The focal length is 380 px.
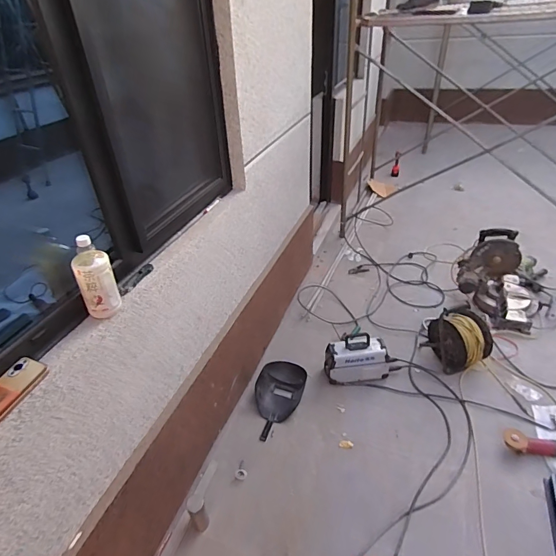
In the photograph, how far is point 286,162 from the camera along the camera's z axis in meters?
2.034

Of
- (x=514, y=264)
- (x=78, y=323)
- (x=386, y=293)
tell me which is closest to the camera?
(x=78, y=323)

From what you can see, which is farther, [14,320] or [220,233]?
[14,320]

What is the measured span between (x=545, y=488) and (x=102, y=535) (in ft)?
5.245

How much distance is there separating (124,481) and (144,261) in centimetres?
67.7

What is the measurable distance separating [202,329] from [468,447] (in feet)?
4.130

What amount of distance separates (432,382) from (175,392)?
4.266ft

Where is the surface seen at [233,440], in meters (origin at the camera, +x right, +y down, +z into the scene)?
(-0.210, 0.755, 1.754)

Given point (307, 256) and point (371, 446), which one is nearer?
point (371, 446)

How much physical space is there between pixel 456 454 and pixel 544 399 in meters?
0.542

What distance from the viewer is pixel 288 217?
2.274 metres

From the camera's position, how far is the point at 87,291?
947 millimetres

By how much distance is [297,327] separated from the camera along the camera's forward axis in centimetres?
233.1

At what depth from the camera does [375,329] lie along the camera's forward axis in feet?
7.485

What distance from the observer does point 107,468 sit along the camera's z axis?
1093 mm

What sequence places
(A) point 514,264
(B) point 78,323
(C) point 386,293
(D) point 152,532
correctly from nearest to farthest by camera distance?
(B) point 78,323
(D) point 152,532
(A) point 514,264
(C) point 386,293

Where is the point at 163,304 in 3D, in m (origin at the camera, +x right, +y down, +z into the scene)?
(-0.373, 0.088, 1.228)

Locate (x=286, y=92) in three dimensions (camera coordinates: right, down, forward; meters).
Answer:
(0.040, -0.906, 1.905)

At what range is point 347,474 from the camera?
1651 millimetres

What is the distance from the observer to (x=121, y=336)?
3.476 feet

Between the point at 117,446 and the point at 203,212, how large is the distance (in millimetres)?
864

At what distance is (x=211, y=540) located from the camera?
1418 millimetres

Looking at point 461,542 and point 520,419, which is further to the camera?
point 520,419
